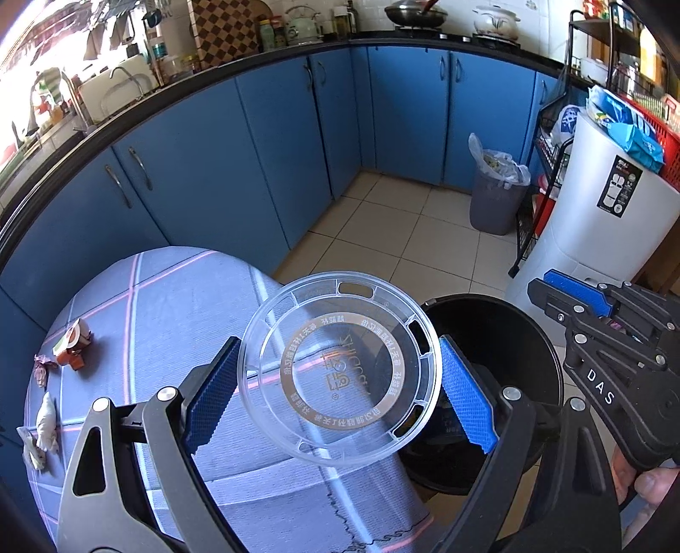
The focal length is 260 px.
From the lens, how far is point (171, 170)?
484mm

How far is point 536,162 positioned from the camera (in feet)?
2.64

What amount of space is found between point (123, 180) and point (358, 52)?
1.10 metres

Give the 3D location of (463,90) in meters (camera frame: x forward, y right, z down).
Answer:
(0.824, 0.528, -0.782)

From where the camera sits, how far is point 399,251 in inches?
41.41

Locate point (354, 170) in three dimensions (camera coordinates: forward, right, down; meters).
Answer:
(1.336, 0.083, -0.554)

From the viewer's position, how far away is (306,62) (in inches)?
28.10

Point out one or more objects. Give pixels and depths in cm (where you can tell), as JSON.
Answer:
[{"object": "clear round plastic lid", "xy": [340, 368]}, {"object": "table", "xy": [179, 306], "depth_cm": 22.8}, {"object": "black bin", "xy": [527, 340], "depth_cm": 25.3}, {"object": "small orange carton", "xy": [72, 349]}]

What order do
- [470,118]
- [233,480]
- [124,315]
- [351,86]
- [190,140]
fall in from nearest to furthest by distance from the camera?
[233,480], [124,315], [190,140], [470,118], [351,86]

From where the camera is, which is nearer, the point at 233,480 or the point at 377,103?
the point at 233,480

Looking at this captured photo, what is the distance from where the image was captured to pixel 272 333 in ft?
0.40

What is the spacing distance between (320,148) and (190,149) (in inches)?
23.82

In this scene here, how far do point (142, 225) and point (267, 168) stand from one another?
17.50 inches

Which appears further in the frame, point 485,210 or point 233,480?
point 485,210

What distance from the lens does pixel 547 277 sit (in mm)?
143

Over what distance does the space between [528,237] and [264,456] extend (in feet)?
3.14

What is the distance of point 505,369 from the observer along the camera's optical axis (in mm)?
311

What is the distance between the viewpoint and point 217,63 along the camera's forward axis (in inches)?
29.15
